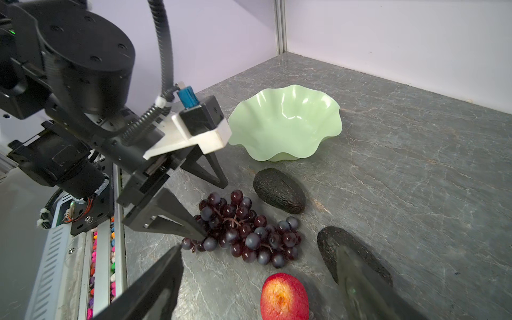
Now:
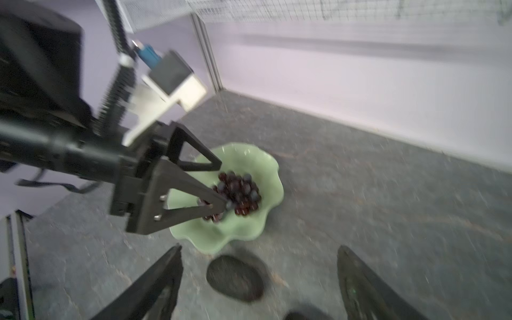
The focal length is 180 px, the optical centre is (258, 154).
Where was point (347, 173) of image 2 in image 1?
[420, 134]
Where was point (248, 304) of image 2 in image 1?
[287, 217]
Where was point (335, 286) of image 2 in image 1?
[384, 226]
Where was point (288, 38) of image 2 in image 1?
out of view
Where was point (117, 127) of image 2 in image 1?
moved
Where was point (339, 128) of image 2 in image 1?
[417, 92]
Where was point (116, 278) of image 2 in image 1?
[177, 173]
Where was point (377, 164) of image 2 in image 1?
[463, 131]
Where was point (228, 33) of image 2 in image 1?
out of view
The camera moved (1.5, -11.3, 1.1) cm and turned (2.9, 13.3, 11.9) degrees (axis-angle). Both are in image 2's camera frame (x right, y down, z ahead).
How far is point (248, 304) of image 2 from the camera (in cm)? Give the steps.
Match in image 1: (287, 217)
Lens distortion: small, but non-square pixels can throw off triangulation
Estimated depth ≈ 27.4 cm
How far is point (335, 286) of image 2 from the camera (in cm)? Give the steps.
Match in image 1: (384, 226)
Lens distortion: small, but non-square pixels can throw off triangulation
Estimated depth ≈ 27.2 cm
